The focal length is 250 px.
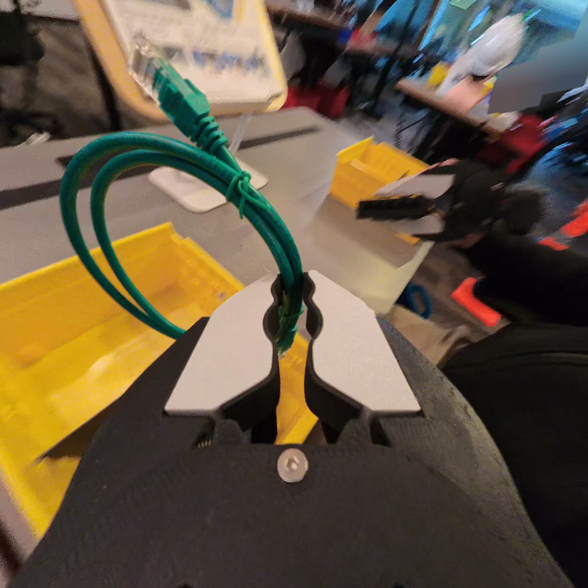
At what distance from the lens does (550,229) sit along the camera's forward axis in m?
2.855

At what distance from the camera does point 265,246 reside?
486 mm

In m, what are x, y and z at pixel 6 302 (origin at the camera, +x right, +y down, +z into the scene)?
(-0.261, 0.008, 0.224)

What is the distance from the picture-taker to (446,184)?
313 millimetres

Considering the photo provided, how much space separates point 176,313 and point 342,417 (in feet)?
1.103

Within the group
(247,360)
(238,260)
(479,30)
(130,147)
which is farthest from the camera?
(479,30)

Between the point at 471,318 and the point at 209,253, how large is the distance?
173.2cm

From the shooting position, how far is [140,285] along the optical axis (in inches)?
13.04

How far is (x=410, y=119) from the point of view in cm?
406.2

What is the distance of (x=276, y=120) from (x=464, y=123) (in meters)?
1.438

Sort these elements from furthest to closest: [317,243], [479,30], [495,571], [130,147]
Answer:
1. [479,30]
2. [317,243]
3. [130,147]
4. [495,571]

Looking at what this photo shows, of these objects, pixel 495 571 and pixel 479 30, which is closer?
pixel 495 571

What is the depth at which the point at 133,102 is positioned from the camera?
1.155 feet

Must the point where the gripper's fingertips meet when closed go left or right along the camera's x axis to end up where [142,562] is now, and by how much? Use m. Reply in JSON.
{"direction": "left", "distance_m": 0.024}

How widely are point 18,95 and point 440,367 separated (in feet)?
9.825

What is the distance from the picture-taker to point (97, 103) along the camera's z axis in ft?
6.747

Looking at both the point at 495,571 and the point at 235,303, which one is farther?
the point at 235,303

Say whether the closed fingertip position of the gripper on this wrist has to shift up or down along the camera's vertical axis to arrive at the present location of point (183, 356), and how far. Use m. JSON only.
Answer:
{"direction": "down", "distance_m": 0.030}

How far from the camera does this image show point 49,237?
15.02 inches

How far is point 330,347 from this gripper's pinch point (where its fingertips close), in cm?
6.9

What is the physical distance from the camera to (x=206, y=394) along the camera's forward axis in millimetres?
66

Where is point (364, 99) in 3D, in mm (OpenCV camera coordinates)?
(1142, -3152, 4008)

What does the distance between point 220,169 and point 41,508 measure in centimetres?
22.3

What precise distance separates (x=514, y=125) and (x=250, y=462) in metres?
2.635

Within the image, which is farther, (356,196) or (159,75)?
(356,196)

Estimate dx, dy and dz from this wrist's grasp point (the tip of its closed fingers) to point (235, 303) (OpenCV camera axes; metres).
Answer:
(-0.024, 0.014, -0.042)

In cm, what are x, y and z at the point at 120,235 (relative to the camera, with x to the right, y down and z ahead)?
(-29.3, -9.9, 41.7)
